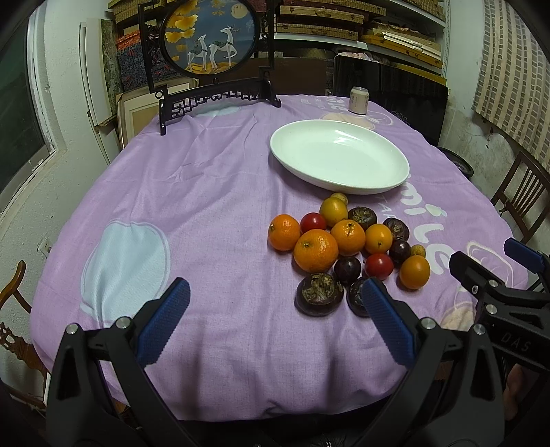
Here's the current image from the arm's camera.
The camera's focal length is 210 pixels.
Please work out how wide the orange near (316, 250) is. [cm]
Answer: Around 4.2 centimetres.
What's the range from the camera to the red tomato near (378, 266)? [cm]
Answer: Around 19.2 centimetres.
